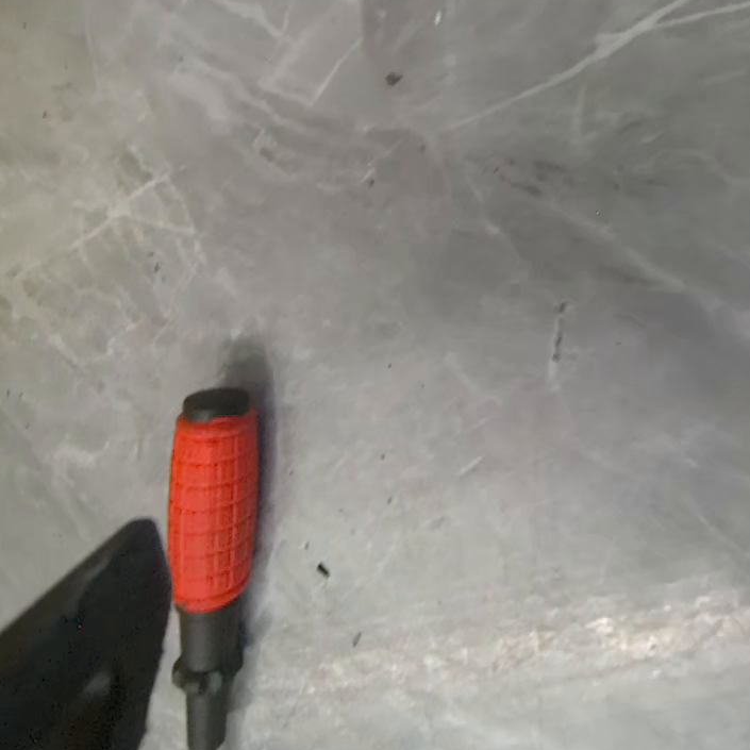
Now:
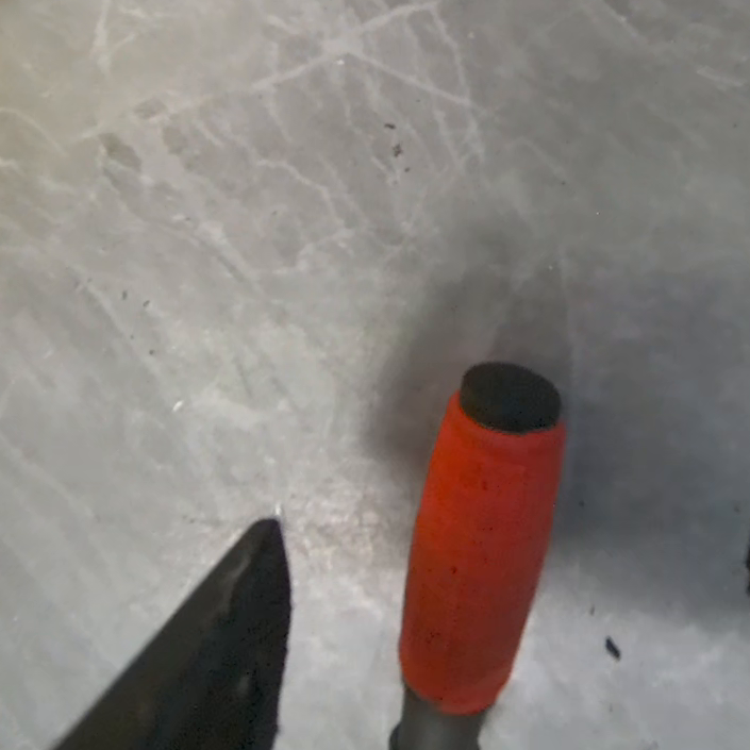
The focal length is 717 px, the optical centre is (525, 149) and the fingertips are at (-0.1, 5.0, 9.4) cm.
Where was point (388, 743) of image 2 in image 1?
[178, 655]
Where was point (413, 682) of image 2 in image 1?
[179, 602]
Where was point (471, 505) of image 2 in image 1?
[193, 475]
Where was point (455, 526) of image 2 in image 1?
[187, 490]
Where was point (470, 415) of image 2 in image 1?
[187, 418]
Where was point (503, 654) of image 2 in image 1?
[230, 570]
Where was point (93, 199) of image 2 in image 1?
out of view
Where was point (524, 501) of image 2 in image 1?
[228, 466]
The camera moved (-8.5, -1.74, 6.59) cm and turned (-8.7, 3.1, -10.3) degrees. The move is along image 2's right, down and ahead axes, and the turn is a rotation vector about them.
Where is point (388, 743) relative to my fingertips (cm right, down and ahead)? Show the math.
In image 1: (178, 655)
Lens distortion: small
Corrected for the turn = (178, 655) rotated by (8.7, -3.1, 10.3) degrees = (88, 452)
Parallax in x = 88 - 388 = -300 px
Pixels from centre = 88 - 525 = -437 px
Depth = (focal length × move right - pixels from centre × move ahead) / parallax = (717 × (-8.5) - (-437) × 6.59) / (-300) = (-6094.5 - (-2879.83)) / (-300) = -3214.67 / (-300) = 10.7 cm
Right of the camera ≈ -2.0 cm
Down from the camera ≈ 8.3 cm
From the fingertips = (right, down, depth) - fingertips = (-2.0, 8.3, 10.7) - (-0.1, 5.0, 9.4) = (-1.9, 3.3, 1.3) cm
Between the fingers? no
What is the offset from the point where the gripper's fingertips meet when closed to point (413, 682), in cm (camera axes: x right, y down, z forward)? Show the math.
In image 1: (179, 602)
Lens distortion: small
Corrected for the turn = (179, 602) rotated by (8.7, -3.1, 10.3) degrees = (94, 406)
Parallax in x = 94 - 413 = -319 px
Pixels from centre = 94 - 525 = -431 px
Depth = (focal length × move right - pixels from centre × move ahead) / parallax = (717 × (-8.5) - (-431) × 6.59) / (-319) = (-6094.5 - (-2840.29)) / (-319) = -3254.21 / (-319) = 10.2 cm
Right of the camera ≈ -1.6 cm
Down from the camera ≈ 7.1 cm
From the fingertips = (right, down, depth) - fingertips = (-1.6, 7.1, 10.2) - (-0.1, 5.0, 9.4) = (-1.5, 2.1, 0.8) cm
Between the fingers? no
